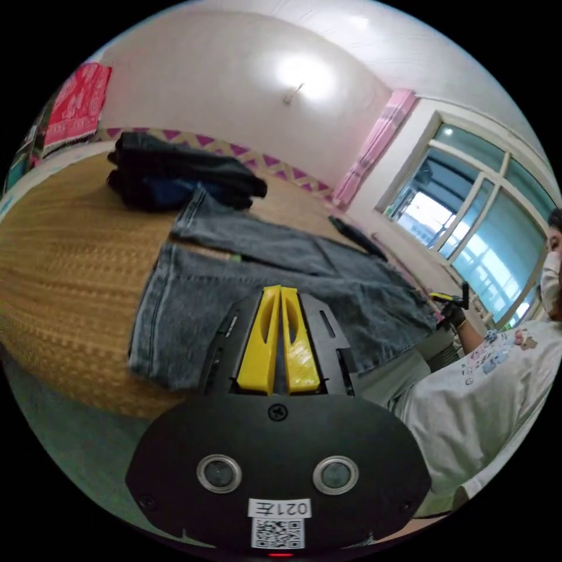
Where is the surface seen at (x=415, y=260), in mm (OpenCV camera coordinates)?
(1262, -246, 1281)

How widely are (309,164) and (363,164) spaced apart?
2.223ft

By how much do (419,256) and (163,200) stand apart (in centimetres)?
183.8

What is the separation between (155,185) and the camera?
0.243m

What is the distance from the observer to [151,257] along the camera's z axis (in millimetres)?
211

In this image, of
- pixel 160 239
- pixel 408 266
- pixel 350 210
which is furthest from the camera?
pixel 350 210

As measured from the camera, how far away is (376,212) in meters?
1.625

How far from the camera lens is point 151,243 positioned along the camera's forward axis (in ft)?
0.747

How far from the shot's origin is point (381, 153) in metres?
1.422

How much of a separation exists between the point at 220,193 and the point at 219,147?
1.616 m

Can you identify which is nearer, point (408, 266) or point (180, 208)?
point (180, 208)

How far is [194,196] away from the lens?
12.90 inches

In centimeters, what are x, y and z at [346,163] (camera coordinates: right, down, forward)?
(82.1, -162.8, 173.2)

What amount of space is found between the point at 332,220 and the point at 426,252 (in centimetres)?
105.4

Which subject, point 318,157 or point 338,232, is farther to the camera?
point 318,157

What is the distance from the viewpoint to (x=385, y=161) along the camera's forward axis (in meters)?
1.419

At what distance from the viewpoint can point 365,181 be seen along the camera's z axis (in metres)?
1.701

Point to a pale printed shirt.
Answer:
[486, 398]

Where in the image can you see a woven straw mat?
(64, 263)
